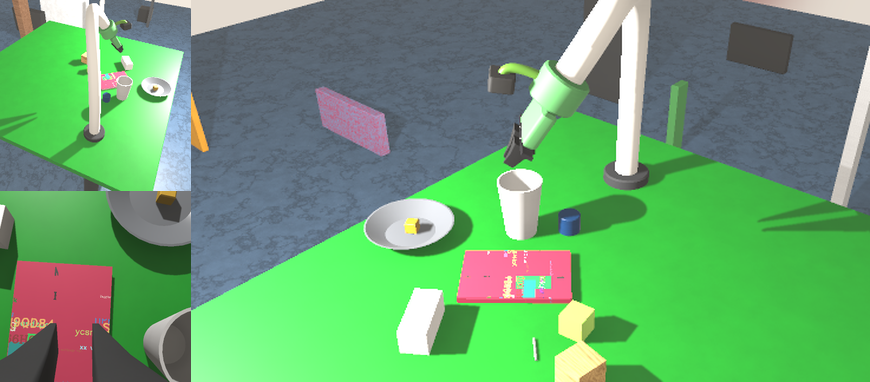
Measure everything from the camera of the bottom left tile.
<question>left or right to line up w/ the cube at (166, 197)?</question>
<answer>right</answer>
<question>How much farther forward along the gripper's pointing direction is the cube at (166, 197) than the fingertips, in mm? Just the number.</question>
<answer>244</answer>
